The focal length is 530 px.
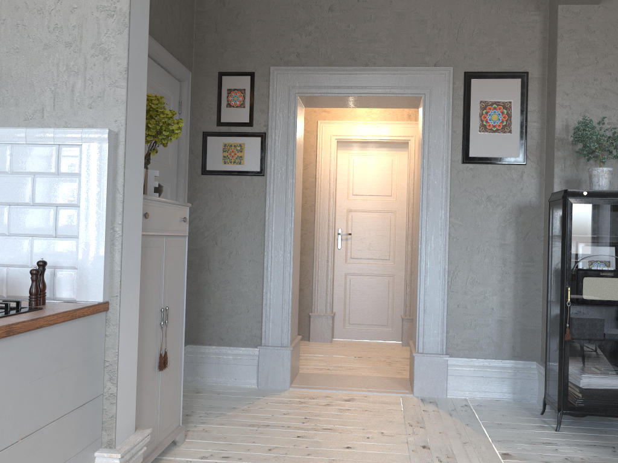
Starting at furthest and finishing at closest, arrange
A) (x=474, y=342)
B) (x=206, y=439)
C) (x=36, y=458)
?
1. (x=474, y=342)
2. (x=206, y=439)
3. (x=36, y=458)

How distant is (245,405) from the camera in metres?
3.54

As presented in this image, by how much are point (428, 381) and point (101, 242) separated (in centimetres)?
263

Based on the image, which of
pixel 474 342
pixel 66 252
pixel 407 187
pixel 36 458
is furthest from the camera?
pixel 407 187

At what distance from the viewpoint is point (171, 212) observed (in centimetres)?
265

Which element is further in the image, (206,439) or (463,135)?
(463,135)

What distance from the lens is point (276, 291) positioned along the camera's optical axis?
3.99 m

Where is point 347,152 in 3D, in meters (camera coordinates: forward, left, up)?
(5.96, -0.18, 0.88)

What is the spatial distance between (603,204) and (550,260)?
0.49 m

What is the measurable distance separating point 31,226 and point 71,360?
571 mm

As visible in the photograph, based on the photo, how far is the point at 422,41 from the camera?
155 inches

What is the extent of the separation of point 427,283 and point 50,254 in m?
2.58

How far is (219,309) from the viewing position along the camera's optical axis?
4.04m

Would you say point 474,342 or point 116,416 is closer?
point 116,416

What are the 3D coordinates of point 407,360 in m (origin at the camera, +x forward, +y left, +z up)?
(5.00, -0.70, -1.21)

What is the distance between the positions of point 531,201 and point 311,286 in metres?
2.68

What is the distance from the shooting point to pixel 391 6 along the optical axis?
13.0ft

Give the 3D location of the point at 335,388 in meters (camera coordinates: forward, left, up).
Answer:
(3.96, -0.03, -1.17)

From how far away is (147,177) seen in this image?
2.59 m

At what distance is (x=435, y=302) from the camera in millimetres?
3889

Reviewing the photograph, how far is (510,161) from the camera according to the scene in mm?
3869

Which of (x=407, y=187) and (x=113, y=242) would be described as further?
(x=407, y=187)

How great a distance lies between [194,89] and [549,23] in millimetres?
2666
